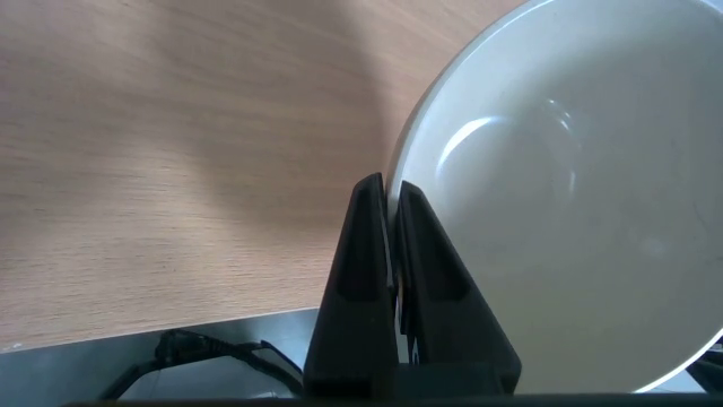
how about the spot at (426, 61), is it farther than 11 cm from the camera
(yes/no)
Yes.
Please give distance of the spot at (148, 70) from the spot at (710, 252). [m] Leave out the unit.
0.227
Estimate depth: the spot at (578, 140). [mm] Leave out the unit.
161
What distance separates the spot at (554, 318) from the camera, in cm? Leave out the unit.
15.7
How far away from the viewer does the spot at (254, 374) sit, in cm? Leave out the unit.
66.2
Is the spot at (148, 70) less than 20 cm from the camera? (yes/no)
Yes.
